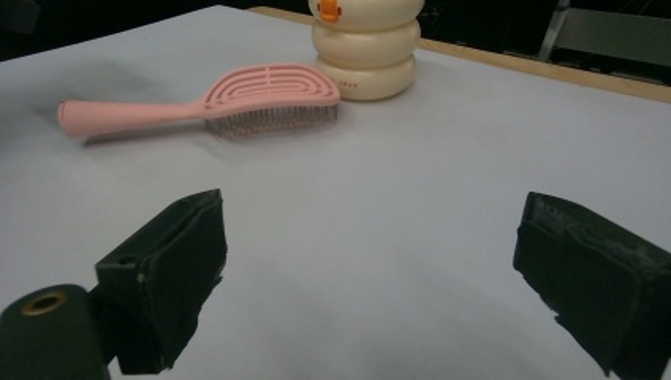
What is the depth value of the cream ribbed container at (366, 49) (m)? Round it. 0.29 m
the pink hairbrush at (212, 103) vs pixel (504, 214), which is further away the pink hairbrush at (212, 103)
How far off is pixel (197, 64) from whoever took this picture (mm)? 416 mm
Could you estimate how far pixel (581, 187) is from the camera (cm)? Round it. 23 cm
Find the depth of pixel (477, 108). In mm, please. 314 mm
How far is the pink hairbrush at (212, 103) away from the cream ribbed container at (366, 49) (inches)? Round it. 5 in
